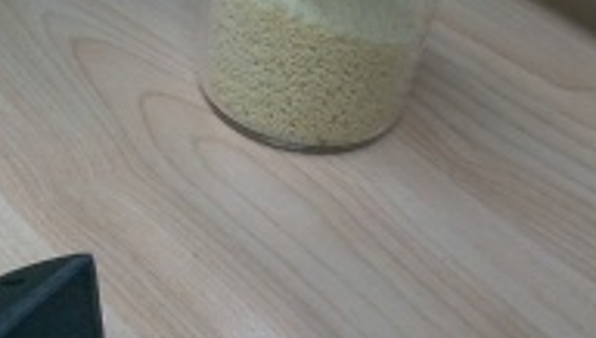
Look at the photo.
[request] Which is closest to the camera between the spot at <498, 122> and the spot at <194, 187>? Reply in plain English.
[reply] That's the spot at <194, 187>.
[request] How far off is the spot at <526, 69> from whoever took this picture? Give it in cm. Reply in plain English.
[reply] Depth: 22.5 cm.
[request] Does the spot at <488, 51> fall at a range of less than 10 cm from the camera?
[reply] No
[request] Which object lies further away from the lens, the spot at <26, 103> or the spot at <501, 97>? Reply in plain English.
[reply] The spot at <501, 97> lies farther out.
